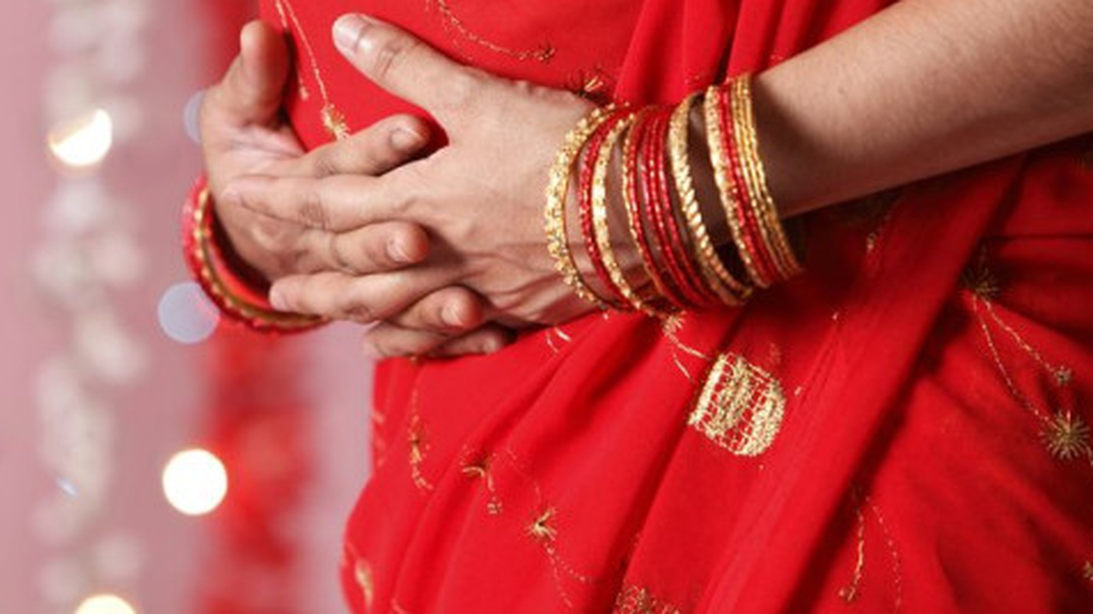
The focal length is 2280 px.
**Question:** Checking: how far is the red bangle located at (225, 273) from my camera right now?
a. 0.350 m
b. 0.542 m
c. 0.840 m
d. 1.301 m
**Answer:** c

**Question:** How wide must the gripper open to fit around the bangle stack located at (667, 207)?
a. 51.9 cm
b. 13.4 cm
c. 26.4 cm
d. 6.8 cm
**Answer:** d

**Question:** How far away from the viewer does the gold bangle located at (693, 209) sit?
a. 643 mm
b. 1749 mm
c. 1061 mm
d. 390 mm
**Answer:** a

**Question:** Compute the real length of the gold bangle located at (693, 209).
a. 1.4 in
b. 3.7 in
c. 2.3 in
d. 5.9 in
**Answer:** c

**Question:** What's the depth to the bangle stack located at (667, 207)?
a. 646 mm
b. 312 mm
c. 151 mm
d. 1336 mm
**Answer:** a

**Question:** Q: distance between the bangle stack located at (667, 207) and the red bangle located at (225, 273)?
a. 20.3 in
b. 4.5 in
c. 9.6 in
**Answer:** c

